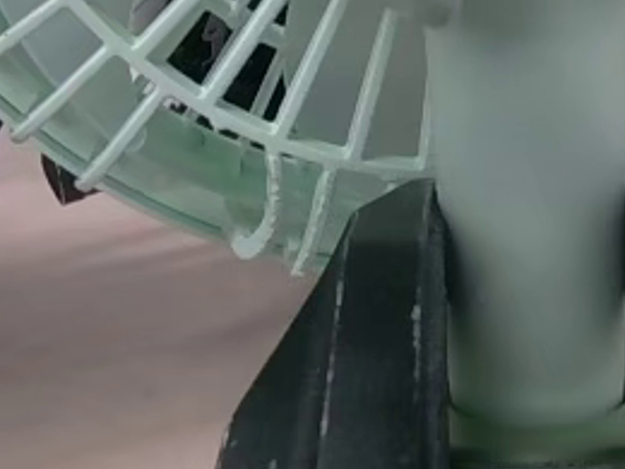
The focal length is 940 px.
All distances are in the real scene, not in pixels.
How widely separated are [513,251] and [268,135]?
1.37 inches

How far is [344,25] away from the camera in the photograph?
10.5cm

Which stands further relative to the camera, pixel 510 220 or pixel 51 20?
pixel 51 20

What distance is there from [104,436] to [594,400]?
0.193 metres

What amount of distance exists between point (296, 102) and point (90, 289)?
23.1 cm

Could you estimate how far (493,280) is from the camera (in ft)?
0.285

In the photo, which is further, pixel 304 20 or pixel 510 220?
pixel 304 20

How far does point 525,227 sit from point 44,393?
0.749 feet

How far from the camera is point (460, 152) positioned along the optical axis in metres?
0.082

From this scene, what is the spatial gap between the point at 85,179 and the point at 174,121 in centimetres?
1.2

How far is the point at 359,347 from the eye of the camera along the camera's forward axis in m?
0.068

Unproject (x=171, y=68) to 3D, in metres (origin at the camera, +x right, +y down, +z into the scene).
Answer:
(-0.015, -0.018, 0.107)

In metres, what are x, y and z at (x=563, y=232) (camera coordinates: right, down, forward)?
(0.022, 0.000, 0.083)

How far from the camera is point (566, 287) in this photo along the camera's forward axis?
0.284 ft

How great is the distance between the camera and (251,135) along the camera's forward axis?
0.356 feet

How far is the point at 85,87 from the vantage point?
108 millimetres

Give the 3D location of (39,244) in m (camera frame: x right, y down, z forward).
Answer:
(-0.095, 0.002, 0.355)

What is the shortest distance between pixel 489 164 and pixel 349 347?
2.2 centimetres

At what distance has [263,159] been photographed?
11.3 cm

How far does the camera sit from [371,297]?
0.070 meters
